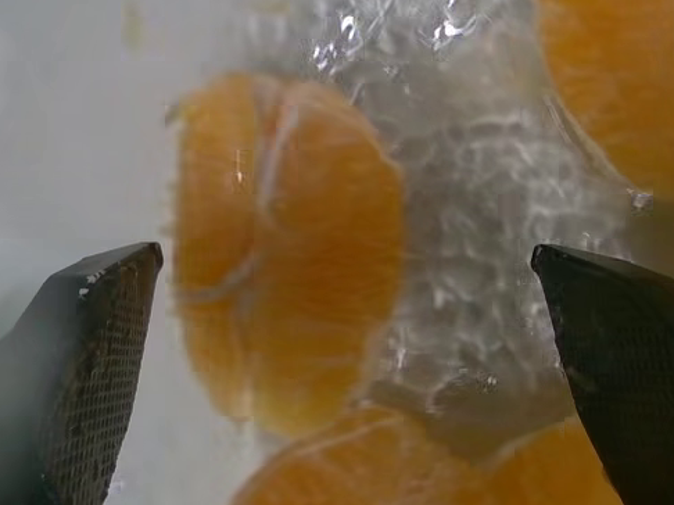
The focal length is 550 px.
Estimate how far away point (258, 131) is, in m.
0.10
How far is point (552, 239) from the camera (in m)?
0.10
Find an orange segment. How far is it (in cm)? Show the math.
Pixel: (290, 196)
Opposite edges: (281, 433), (294, 83)
Size in pixels = √((294 - 281)² + (433 - 83)²) = 350 px
Real size ≈ 6.6 cm
Distance = focal length × real size / size in pixels = 550 × 6.6 / 350 = 10.4 cm
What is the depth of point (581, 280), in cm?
8.3
